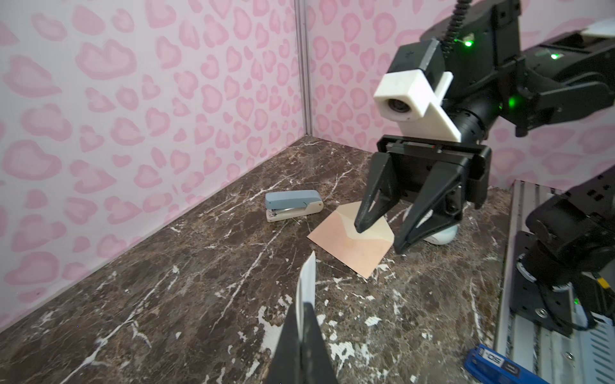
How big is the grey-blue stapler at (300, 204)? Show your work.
True span ~ 14.8 cm
Edge pixels: (265, 207), (323, 203)
Apparent span = sqrt((323 - 265)**2 + (207 - 203)**2) = 58 px
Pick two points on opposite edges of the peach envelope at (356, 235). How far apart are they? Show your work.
True span ~ 15.8 cm
Edge pixels: (328, 215), (384, 255)
Apparent span = sqrt((384 - 328)**2 + (255 - 215)**2) = 69 px
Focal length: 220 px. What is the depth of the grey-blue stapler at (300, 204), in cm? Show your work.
Distance from the camera = focal length * true span / apparent span = 220 * 14.8 / 58 = 56.1 cm
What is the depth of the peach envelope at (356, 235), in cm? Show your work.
Distance from the camera = focal length * true span / apparent span = 220 * 15.8 / 69 = 50.4 cm
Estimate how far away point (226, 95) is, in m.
0.660
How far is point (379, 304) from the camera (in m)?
0.386
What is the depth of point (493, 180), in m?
0.645
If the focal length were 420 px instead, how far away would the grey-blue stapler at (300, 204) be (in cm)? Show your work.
Distance from the camera = focal length * true span / apparent span = 420 * 14.8 / 58 = 107.2 cm
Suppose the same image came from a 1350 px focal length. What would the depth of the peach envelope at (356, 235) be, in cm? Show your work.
Distance from the camera = focal length * true span / apparent span = 1350 * 15.8 / 69 = 309.1 cm
